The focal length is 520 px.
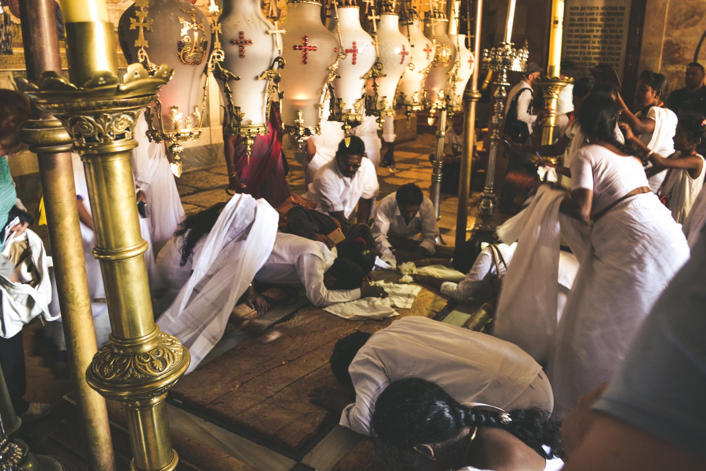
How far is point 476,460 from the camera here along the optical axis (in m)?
1.60

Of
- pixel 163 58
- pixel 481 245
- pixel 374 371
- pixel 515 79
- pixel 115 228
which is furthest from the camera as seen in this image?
pixel 515 79

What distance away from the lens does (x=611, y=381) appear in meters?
0.44

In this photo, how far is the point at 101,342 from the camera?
2.87m

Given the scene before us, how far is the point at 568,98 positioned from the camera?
6.09 meters

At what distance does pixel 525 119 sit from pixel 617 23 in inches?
65.5

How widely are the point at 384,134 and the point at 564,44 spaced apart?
120 inches

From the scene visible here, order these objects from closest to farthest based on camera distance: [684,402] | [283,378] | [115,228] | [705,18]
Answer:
1. [684,402]
2. [115,228]
3. [283,378]
4. [705,18]

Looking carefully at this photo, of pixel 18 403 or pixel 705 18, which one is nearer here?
pixel 18 403

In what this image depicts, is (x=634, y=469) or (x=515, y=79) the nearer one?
(x=634, y=469)

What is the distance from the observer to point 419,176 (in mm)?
8500

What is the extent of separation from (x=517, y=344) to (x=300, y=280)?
1.52m

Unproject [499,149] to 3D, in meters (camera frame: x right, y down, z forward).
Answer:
(2.20, -1.29, 7.75)

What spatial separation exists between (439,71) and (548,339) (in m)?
1.54

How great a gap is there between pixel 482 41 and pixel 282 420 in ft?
35.4

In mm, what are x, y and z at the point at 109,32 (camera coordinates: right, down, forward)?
(-371, -309, 787)

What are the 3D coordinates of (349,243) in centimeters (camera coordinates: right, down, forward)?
(-3, 6, 407)

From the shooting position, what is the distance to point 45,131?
1065 mm

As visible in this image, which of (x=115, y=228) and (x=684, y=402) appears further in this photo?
(x=115, y=228)

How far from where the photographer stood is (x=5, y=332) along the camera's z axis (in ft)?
7.34

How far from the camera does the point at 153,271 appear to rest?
11.2ft

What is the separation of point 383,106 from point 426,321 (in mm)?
1052

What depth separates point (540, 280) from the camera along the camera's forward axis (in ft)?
9.13
